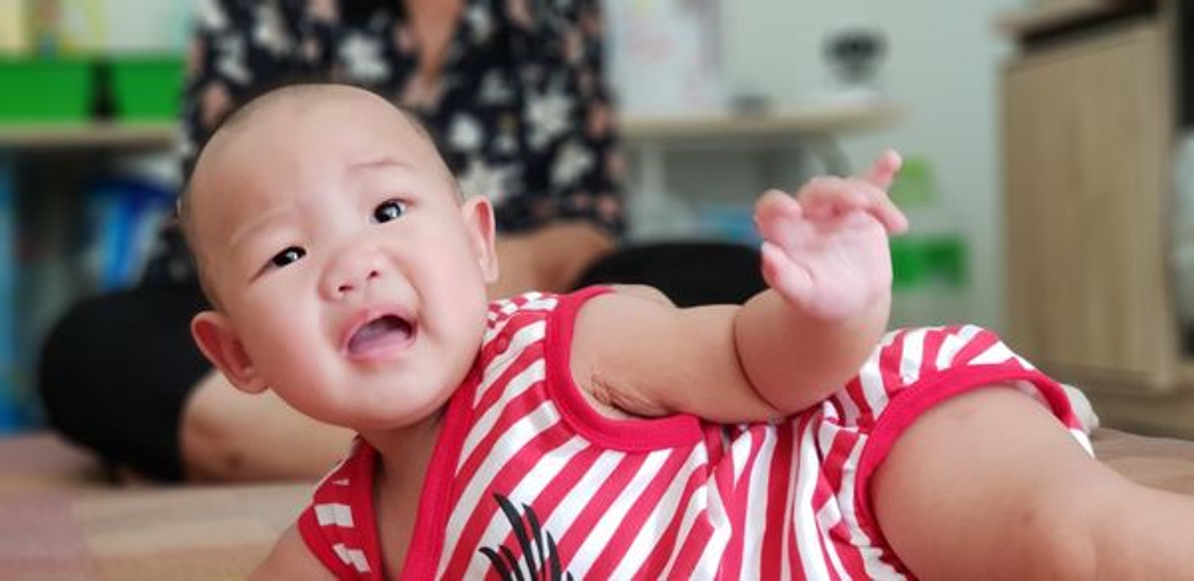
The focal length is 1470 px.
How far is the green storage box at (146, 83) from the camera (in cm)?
233.0
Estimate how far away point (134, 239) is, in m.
2.441
